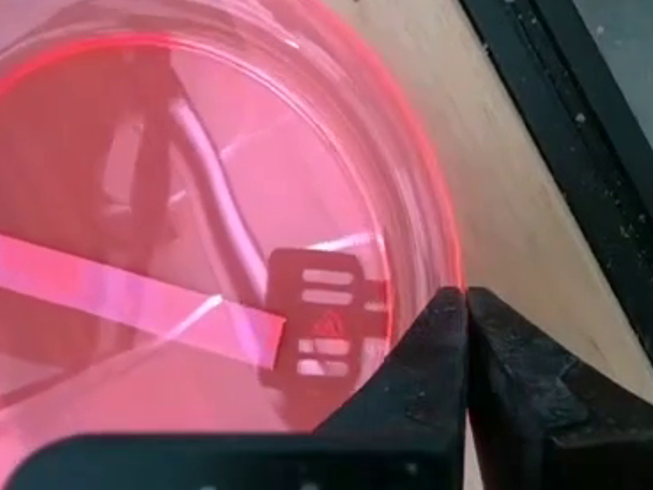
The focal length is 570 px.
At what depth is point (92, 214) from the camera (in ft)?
0.490

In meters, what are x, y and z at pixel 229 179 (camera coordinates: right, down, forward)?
(-0.022, -0.016, 0.140)

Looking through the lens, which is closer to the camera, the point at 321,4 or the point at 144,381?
the point at 321,4

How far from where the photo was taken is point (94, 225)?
0.490 ft

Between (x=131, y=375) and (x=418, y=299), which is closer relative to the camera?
(x=418, y=299)

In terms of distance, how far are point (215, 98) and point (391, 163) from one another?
1.78 inches

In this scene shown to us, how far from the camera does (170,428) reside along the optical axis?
0.150 meters

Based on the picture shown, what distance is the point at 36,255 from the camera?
0.154 metres

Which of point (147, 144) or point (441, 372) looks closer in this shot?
point (441, 372)

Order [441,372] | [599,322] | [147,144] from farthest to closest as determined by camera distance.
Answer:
[147,144], [599,322], [441,372]

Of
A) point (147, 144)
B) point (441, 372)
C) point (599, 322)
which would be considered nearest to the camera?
point (441, 372)

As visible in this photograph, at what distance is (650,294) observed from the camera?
11.5 cm

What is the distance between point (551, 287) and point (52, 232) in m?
0.120

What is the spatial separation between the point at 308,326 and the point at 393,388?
0.072 metres

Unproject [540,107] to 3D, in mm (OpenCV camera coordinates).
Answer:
(47, -30, 119)

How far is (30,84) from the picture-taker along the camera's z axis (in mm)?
151

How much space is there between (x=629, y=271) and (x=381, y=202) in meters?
0.057

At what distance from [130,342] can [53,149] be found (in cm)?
5.1

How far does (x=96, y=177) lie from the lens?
148 mm

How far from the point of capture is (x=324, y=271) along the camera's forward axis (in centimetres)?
13.6

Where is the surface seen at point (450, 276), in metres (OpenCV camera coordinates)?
(0.028, 0.007, 0.126)

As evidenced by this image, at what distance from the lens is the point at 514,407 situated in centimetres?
6.9

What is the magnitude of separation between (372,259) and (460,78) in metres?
0.045
